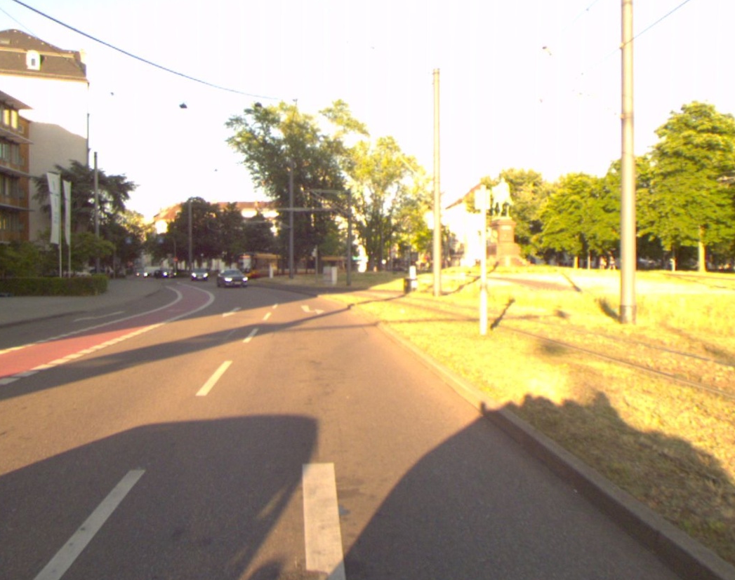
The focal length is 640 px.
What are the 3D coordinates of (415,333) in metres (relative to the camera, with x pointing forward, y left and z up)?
(14.81, -1.02, -0.98)

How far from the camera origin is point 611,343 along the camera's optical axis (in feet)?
45.9

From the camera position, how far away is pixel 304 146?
7297 centimetres

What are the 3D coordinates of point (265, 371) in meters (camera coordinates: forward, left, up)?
(10.38, 1.74, -1.32)

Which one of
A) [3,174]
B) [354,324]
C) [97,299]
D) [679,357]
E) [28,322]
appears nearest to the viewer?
[679,357]

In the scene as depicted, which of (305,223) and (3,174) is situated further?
(305,223)

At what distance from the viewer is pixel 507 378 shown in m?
9.04

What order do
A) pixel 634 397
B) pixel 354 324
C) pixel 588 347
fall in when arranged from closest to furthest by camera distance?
pixel 634 397 → pixel 588 347 → pixel 354 324

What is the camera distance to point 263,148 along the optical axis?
235ft

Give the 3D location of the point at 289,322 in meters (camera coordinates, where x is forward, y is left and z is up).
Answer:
(19.53, 2.50, -0.96)

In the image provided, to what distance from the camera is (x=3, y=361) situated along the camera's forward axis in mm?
11970

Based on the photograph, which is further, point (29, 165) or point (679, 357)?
point (29, 165)

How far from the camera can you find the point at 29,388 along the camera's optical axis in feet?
29.6

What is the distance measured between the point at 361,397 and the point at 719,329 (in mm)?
12265

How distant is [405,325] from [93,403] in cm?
987

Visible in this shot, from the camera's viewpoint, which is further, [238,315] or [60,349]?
[238,315]

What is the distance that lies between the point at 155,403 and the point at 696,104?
211 ft

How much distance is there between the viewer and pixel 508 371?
379 inches

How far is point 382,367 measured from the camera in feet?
34.6

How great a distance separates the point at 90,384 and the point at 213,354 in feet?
11.5

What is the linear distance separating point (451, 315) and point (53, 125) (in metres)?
53.8

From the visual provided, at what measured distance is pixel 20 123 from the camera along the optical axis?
5493 centimetres

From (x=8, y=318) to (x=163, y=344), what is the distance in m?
10.0
